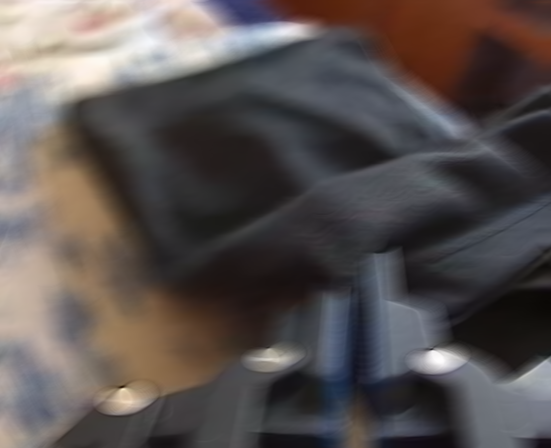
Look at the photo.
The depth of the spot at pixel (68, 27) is 86 cm.
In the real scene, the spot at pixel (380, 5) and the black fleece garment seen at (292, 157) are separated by 129 cm, point to point.
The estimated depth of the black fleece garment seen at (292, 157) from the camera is 25 cm.
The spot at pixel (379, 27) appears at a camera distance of 138 cm.
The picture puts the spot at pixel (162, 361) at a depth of 20 cm.
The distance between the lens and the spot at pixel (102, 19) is 90 cm.
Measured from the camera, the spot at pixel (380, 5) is 134 cm away.
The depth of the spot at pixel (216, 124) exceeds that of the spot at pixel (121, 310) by 6 cm.
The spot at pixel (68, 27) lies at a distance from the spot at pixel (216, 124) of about 78 cm.
